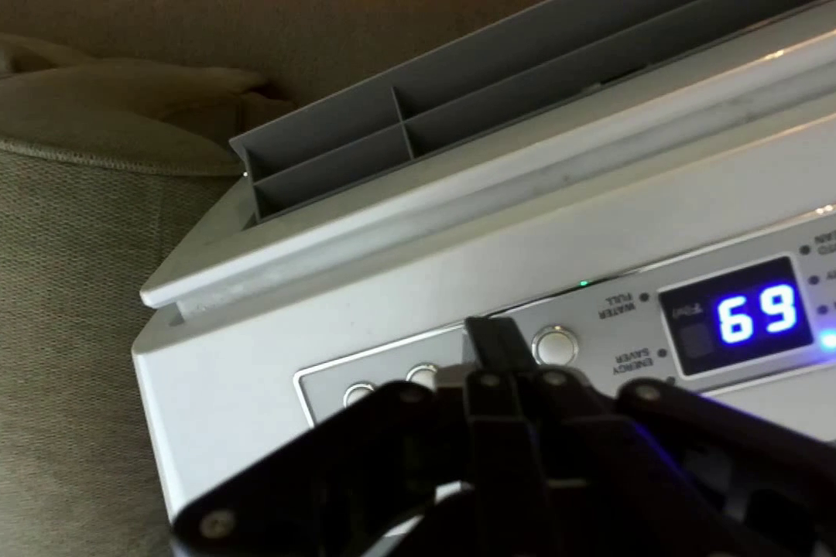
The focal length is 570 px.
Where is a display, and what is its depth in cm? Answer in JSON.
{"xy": [737, 316], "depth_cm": 18.8}
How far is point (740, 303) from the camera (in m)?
0.187
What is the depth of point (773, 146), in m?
0.176
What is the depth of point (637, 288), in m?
0.193
